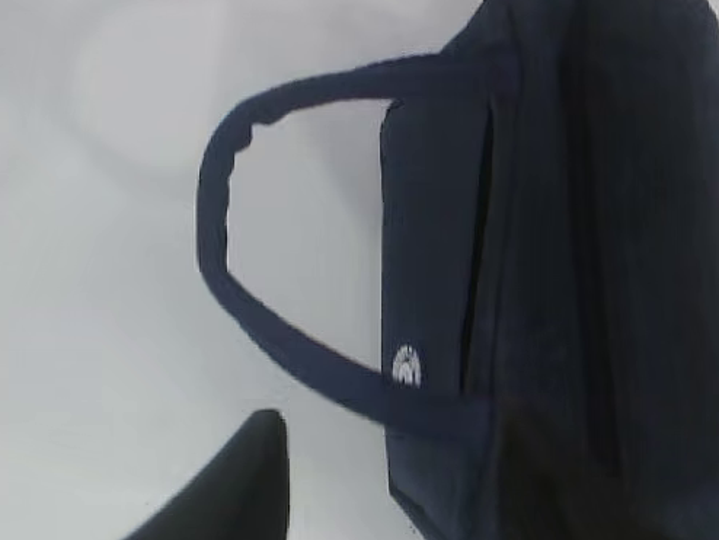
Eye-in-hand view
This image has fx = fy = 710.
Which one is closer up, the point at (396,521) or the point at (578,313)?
The point at (578,313).
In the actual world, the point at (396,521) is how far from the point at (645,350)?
About 213 mm.
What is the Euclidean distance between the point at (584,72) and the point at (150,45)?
About 269 mm.
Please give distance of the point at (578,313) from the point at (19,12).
About 353 mm.
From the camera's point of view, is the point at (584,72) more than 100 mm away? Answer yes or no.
Yes.
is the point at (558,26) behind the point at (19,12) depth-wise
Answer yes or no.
No.
